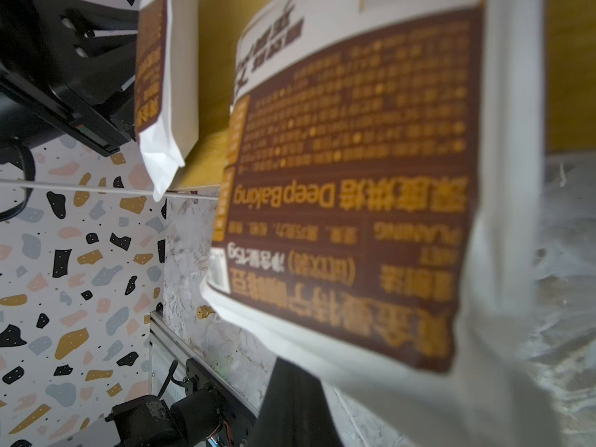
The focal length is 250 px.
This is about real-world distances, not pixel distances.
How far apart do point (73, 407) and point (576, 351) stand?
807mm

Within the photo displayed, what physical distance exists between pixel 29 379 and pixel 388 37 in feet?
2.468

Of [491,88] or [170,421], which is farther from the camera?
[170,421]

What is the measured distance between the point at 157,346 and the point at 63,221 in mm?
323

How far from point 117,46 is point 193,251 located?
0.368 meters

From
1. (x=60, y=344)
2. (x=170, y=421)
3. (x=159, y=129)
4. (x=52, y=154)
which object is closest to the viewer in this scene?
(x=159, y=129)

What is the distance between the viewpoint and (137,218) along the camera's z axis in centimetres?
58.4

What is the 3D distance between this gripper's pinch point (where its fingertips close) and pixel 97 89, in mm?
185

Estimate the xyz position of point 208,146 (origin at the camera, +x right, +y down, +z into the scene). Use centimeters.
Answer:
(-4.6, -3.7, 12.8)

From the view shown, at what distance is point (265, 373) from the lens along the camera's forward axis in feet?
1.130

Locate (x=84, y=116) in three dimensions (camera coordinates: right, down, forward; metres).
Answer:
(-0.136, -0.063, 0.157)

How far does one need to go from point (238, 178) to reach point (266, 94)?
22mm

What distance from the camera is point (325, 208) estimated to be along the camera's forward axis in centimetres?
4.9

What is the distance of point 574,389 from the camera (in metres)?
0.158

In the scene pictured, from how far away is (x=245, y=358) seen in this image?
14.71 inches

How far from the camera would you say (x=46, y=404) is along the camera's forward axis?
49.8 cm

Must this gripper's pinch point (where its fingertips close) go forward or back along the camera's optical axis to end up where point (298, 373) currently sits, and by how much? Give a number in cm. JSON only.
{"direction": "back", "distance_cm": 1.9}

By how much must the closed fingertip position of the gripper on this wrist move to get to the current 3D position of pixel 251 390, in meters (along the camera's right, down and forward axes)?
(-0.067, 0.176, 0.269)

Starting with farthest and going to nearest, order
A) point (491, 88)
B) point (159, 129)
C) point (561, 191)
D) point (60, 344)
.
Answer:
point (60, 344) > point (561, 191) > point (159, 129) > point (491, 88)

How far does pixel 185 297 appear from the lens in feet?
1.651

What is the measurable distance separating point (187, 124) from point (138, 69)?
3.4cm

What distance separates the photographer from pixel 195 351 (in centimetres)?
47.4

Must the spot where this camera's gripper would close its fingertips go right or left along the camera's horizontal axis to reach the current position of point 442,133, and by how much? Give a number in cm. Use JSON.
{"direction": "right", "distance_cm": 2.4}

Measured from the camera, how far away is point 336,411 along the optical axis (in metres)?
0.269

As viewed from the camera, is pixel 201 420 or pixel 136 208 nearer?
pixel 201 420

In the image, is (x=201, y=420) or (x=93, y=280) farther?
(x=93, y=280)

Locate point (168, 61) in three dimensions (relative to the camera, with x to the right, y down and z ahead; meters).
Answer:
(-0.048, -0.056, 0.092)
